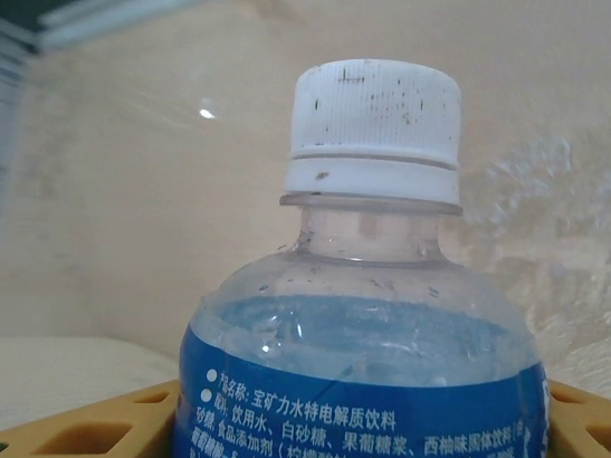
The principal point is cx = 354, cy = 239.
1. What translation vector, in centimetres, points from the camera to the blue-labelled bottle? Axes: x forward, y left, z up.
(5.2, -0.1, -1.6)
